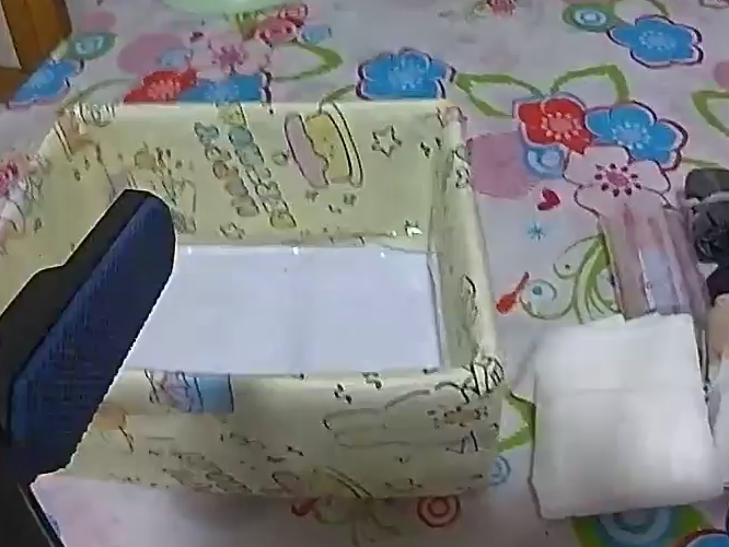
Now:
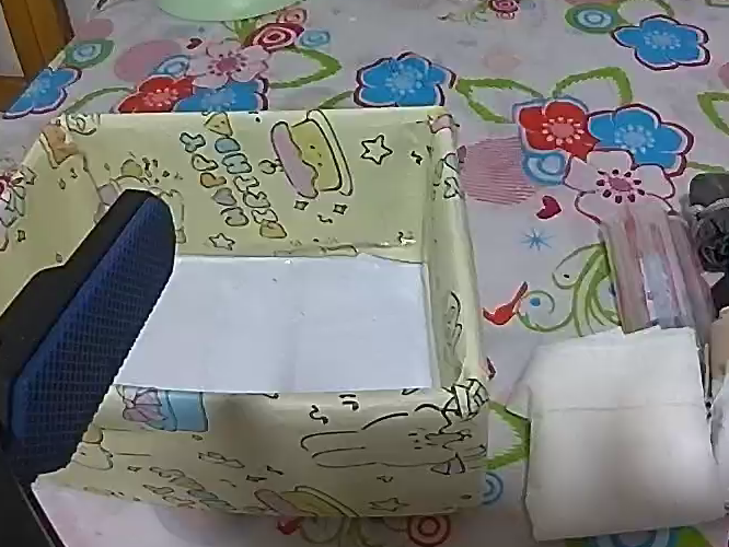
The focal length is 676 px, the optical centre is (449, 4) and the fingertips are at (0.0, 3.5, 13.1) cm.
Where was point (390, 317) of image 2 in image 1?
[397, 305]
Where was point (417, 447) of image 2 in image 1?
[435, 426]
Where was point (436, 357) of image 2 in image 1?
[446, 341]
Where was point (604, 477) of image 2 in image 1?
[608, 458]
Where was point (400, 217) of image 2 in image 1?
[407, 207]
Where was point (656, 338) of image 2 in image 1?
[655, 325]
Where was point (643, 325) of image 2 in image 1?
[642, 313]
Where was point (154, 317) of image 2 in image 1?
[156, 316]
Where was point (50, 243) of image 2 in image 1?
[65, 233]
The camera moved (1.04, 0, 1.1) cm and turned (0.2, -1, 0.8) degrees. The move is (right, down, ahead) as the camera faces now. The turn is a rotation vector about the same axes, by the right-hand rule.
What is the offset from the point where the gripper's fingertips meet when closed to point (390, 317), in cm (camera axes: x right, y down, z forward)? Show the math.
Match in image 1: (397, 305)
Lens distortion: too large to triangulate
Depth by eye ≈ 29.3 cm
Right of the camera ≈ -2.8 cm
Down from the camera ≈ 14.8 cm
From the fingertips = (right, down, depth) - fingertips = (-2.8, 14.8, 29.3) - (0.0, 3.5, 13.1) = (-2.8, 11.3, 16.2) cm
Between the fingers? no
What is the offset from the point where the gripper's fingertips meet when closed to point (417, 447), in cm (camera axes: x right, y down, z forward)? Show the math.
Match in image 1: (435, 426)
Lens distortion: too large to triangulate
Depth by eye ≈ 17.3 cm
Right of the camera ≈ -1.0 cm
Down from the camera ≈ 13.5 cm
From the fingertips = (right, down, depth) - fingertips = (-1.0, 13.5, 17.3) - (0.0, 3.5, 13.1) = (-1.0, 10.0, 4.2) cm
Between the fingers? no
